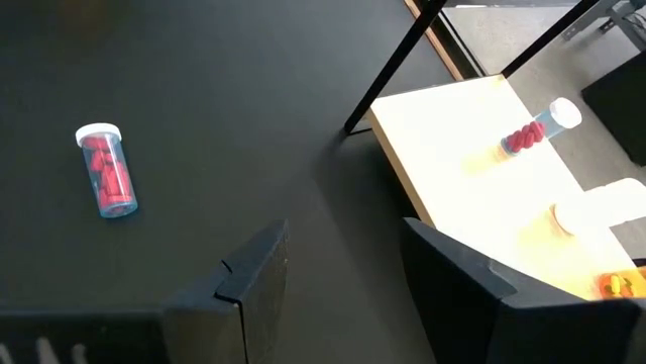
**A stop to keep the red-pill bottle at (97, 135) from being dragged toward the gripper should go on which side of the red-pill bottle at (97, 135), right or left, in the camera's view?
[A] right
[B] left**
A

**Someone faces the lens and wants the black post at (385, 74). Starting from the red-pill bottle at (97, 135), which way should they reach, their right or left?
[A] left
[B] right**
A

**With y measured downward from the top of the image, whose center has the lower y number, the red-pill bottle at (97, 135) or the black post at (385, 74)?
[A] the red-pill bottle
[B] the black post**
B

